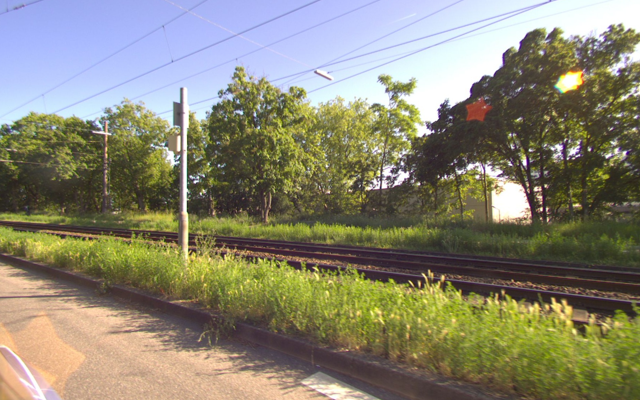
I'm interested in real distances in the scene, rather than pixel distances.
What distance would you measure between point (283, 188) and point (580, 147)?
60.4 ft

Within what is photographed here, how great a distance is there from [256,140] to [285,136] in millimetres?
2019

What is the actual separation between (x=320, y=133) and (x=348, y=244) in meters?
31.6

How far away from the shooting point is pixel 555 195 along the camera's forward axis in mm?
20647

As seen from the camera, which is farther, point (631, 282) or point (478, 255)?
point (478, 255)

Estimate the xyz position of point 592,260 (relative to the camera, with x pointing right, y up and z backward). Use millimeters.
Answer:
(6465, -1395, -8612)

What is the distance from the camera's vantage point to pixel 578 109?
56.8 ft

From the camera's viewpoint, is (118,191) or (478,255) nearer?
(478,255)

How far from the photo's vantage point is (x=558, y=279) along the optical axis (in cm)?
786

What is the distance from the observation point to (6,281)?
310 inches

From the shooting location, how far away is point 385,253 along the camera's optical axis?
448 inches

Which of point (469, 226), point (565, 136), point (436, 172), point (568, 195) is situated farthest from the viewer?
point (436, 172)

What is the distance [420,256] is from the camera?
35.2 ft

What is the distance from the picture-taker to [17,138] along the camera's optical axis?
186 ft

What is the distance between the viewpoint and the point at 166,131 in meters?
45.8

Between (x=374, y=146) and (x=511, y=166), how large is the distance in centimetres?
2540

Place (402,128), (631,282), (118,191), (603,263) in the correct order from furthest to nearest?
(118,191)
(402,128)
(603,263)
(631,282)

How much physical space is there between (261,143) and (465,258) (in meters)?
16.5

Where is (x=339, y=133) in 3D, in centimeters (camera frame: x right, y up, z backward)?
(236, 765, -4229)

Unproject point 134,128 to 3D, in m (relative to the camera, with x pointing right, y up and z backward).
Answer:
(-24.31, 9.13, -45.77)

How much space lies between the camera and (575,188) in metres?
22.5

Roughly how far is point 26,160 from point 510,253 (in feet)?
186
